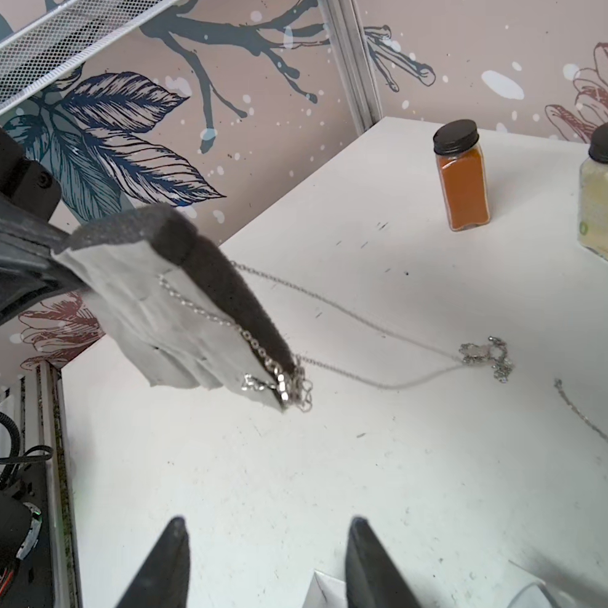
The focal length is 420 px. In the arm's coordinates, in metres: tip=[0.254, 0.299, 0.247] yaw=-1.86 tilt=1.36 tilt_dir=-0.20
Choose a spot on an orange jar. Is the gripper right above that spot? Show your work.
Orange jar: at (455, 141)
Spot straight below the gripper: below the image
Error right in the image ≈ 0.155 m
Error up in the image ≈ 0.378 m
Image right, in the arm's axes = (cos(yaw), sin(yaw)) = (cos(-1.86), sin(-1.86)) = (-0.285, -0.958)
Image up, in the arm's axes = (-sin(yaw), cos(yaw)) = (0.958, -0.285)
Move = error right · image right + error up · image up = 0.155 · (-0.285, -0.958) + 0.378 · (0.958, -0.285) = (0.318, -0.256) m
Target = tip + move = (0.254, 0.299) + (0.318, -0.256) = (0.572, 0.043) m
Length of the move = √(0.318² + (-0.256)²) = 0.408 m
Lined up (within 0.02 m)? 0.408 ≥ 0.02, so no
